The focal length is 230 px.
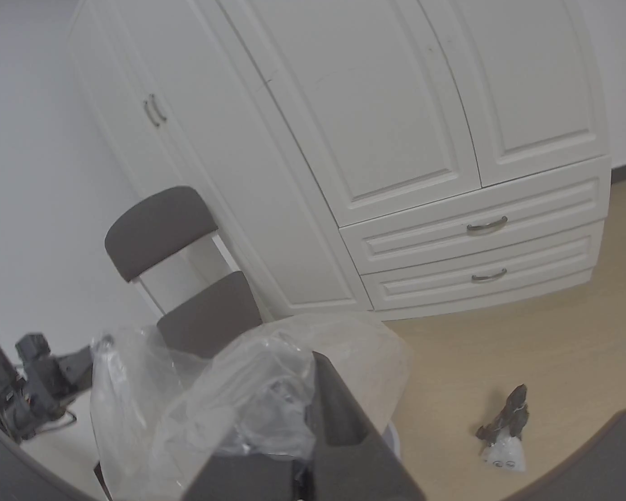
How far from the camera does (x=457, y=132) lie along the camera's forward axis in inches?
17.40

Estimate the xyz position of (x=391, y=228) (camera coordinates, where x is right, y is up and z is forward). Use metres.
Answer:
(0.217, 0.060, 0.630)

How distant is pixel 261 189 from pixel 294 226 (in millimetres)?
154

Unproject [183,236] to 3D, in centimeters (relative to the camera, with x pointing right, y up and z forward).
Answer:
(-42.2, 4.1, 70.0)

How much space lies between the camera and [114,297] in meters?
0.876

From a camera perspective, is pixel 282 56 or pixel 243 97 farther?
pixel 243 97

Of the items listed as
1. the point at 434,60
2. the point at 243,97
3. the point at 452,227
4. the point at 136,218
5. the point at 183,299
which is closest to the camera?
the point at 434,60

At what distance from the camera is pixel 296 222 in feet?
2.358

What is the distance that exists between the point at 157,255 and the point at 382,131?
0.764 metres

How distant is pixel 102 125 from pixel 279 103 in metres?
0.876

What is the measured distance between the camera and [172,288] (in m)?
1.164

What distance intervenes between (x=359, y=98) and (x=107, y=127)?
1.028 meters

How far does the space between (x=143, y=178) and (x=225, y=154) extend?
0.479 metres

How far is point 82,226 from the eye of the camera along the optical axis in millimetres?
765

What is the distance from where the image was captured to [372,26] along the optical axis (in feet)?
1.172

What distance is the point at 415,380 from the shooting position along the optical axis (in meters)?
0.640

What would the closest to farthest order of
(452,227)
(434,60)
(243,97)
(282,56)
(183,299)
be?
(434,60)
(282,56)
(243,97)
(452,227)
(183,299)

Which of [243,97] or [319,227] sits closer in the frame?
[243,97]

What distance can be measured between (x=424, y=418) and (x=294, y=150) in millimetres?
805

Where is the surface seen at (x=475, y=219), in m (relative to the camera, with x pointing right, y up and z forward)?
(0.422, 0.074, 0.538)

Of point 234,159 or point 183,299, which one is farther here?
point 183,299

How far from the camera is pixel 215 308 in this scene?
2.019 ft

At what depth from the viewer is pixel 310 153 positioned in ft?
1.880
